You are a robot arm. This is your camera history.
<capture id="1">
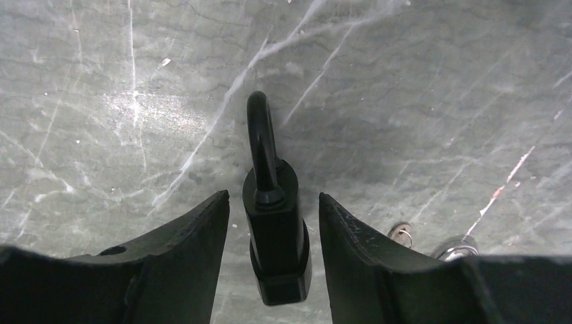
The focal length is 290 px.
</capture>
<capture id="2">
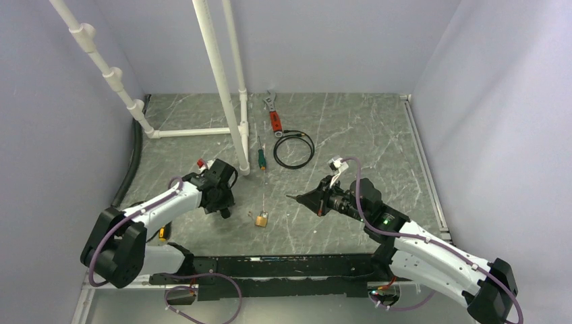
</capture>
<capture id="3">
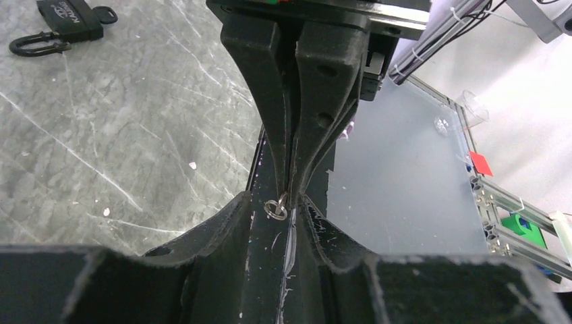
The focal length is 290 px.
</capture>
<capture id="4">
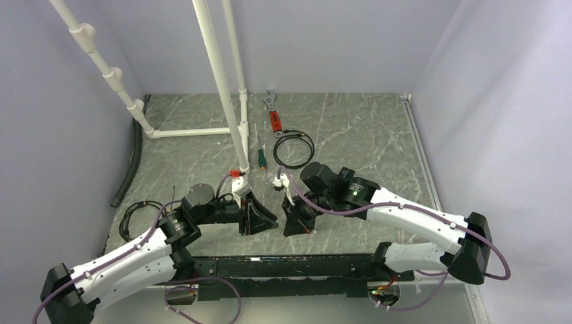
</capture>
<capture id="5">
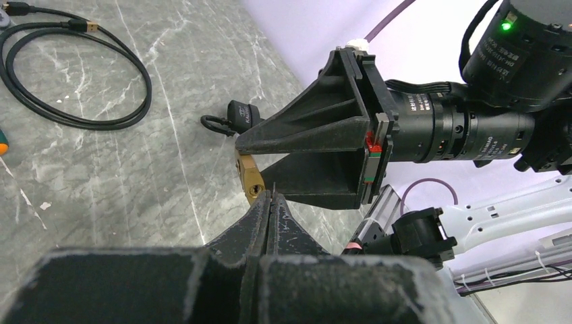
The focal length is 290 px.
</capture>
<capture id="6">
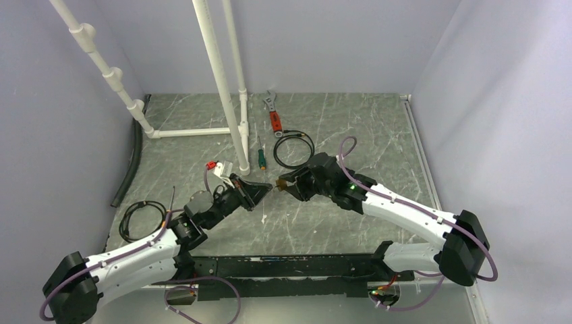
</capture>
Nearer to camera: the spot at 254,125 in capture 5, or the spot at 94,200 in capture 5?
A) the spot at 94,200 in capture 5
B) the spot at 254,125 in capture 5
A)
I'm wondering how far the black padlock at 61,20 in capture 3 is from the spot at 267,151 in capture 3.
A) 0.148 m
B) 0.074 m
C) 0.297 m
C)
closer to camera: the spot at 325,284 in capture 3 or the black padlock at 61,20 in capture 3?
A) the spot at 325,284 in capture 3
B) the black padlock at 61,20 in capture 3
A)
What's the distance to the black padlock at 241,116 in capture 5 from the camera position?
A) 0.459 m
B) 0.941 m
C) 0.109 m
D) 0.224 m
A)
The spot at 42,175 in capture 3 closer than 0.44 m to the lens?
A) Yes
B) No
A)
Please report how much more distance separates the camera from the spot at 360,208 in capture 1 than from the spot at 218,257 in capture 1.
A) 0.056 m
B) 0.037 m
A)
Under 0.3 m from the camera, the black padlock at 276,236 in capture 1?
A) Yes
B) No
A)
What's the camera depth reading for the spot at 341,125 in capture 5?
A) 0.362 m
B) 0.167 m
B)
